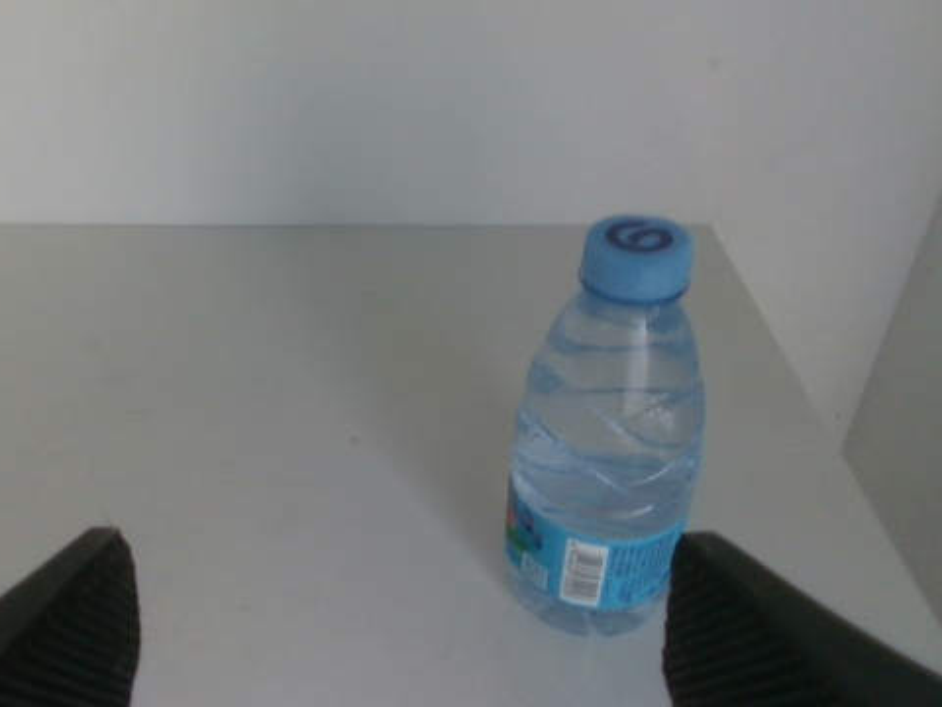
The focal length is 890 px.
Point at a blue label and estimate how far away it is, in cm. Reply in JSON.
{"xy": [607, 576], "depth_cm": 31.2}
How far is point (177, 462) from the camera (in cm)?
42.5
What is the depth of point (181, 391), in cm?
46.5
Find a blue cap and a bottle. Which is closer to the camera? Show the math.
Blue cap: pixel (638, 248), depth ≈ 25.2 cm
Bottle: pixel (611, 411), depth ≈ 28.5 cm
Compare the depths: 25.2 < 28.5
Closer to the camera: blue cap
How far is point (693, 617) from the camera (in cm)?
10.9
